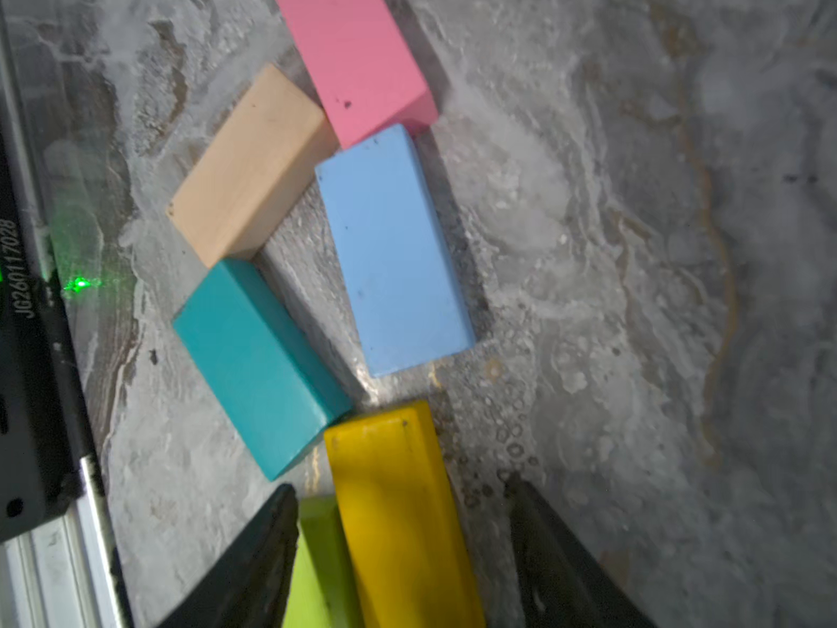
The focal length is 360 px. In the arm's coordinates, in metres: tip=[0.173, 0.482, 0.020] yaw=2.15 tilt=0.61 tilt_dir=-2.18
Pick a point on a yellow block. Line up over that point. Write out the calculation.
Yellow block: at (396, 514)
Spot straight below the gripper: (407, 504)
Gap right in the image ≈ -0.001 m
Gap up in the image ≈ 0.000 m
Image right, in the arm's axes = (cos(yaw), sin(yaw)) = (cos(2.15), sin(2.15)) = (-0.547, 0.837)
Image up, in the arm's axes = (-sin(yaw), cos(yaw)) = (-0.837, -0.547)
Move = gap right * image right + gap up * image up = -0.001 * (-0.547, 0.837) + 0.000 * (-0.837, -0.547) = (0.001, -0.001) m
Target = tip + move = (0.173, 0.482) + (0.001, -0.001) = (0.174, 0.481) m
Distance to move = sqrt(0.001^2 + (-0.001)^2) = 0.001 m
Lined up before moving (within 0.02 m)? 0.001 < 0.02, so yes
